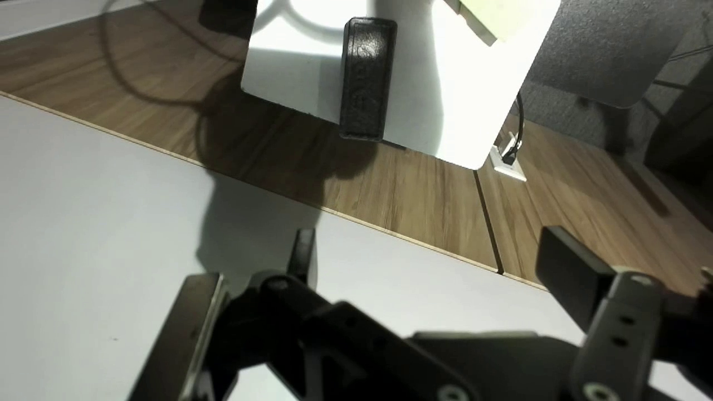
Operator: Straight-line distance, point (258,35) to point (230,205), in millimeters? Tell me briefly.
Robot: Straight-line distance, point (258,35) to point (230,205): 230 millimeters.
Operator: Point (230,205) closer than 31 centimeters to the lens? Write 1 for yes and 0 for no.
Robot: 0
